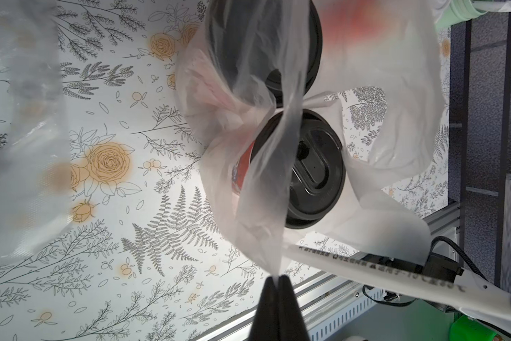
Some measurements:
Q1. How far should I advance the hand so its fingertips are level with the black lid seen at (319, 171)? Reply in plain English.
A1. In the gripper's forward direction, the gap from the tips to the black lid seen at (319, 171) measures 8.9 cm.

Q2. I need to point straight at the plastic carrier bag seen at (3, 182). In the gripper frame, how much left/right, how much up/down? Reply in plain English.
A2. The sideways and vertical offset from the gripper's axis to the plastic carrier bag seen at (3, 182) is 25.9 cm left and 3.4 cm down.

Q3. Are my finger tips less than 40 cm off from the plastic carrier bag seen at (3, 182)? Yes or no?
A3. yes

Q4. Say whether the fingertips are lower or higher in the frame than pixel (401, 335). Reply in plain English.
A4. In the frame, the fingertips appear higher than pixel (401, 335).

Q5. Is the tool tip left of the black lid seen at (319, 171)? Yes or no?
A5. yes

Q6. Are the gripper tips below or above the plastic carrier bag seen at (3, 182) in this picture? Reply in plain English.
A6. The gripper tips appear below the plastic carrier bag seen at (3, 182) in the picture.

